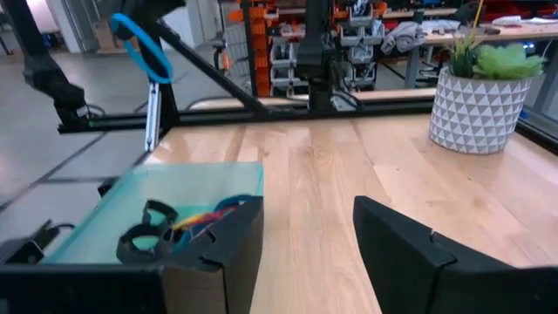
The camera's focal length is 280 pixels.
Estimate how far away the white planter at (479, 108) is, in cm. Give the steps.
True span ≈ 12.1 cm
Opposite edges: (474, 153), (483, 80)
Span in the image = √((483 − 474)² + (153 − 80)²) = 74 px
Depth = focal length × true span / span in the image = 280 × 12.1 / 74 = 45.8 cm
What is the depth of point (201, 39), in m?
5.19
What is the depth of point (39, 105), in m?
3.67
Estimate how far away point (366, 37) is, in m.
1.98
